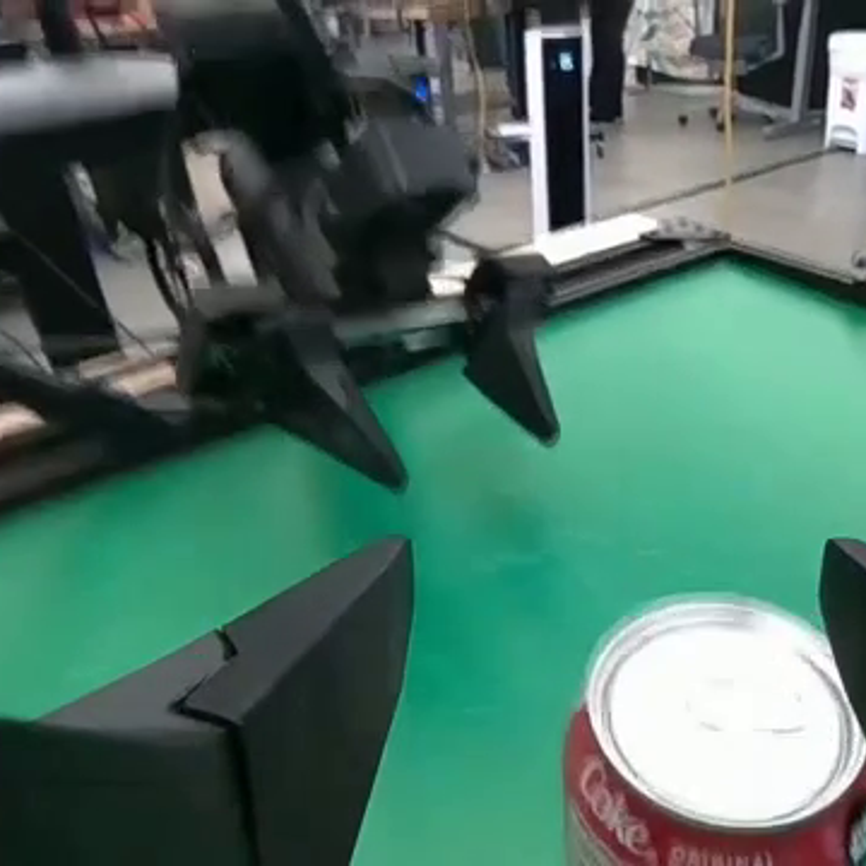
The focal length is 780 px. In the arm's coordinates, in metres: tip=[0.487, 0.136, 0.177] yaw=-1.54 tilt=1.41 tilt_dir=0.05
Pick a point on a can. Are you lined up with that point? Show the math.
Can: pixel (720, 768)
Where the gripper would land if it went straight down: (644, 828)
Gap right in the image ≈ 0.015 m
Gap up in the image ≈ 0.010 m
Image right, in the arm's axes = (cos(yaw), sin(yaw)) = (cos(-1.54), sin(-1.54)) = (0.031, -1.000)
Image up, in the arm's axes = (-sin(yaw), cos(yaw)) = (1.000, 0.031)
Move = gap right × image right + gap up × image up = 0.015 × (0.031, -1.000) + 0.010 × (1.000, 0.031) = (0.010, -0.015) m
New position = tip + move = (0.487, 0.136) + (0.010, -0.015) = (0.497, 0.121) m
Distance to move = √(0.010² + (-0.015)²) = 0.018 m
Lined up (within 0.02 m)? 0.018 < 0.02, so yes
